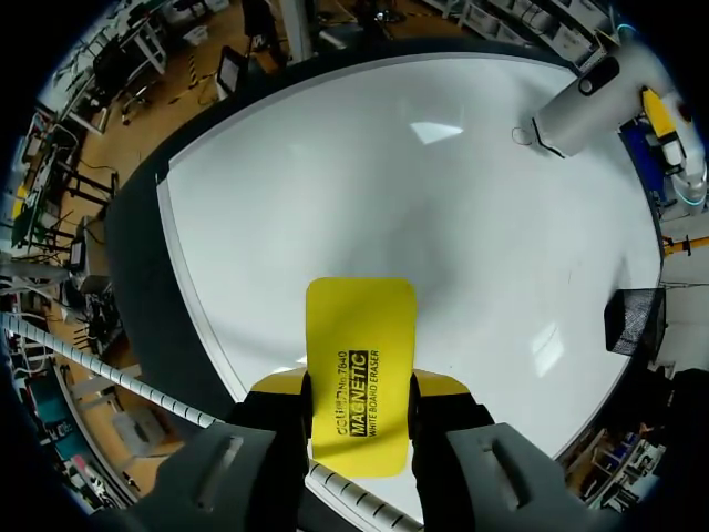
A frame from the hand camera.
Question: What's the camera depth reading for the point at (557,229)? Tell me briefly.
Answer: 0.180 m or so.

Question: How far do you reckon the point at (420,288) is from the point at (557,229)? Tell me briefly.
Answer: About 0.175 m apart.

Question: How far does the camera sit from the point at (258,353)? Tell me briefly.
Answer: Its depth is about 0.165 m.

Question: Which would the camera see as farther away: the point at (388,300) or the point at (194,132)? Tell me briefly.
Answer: The point at (194,132) is further away.

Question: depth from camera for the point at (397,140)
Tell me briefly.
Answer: Approximately 0.180 m.

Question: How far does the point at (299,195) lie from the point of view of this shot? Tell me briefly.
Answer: Approximately 0.174 m.

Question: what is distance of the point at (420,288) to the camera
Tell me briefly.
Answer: About 0.172 m.

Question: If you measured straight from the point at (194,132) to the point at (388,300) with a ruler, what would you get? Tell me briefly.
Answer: I get 0.273 m.

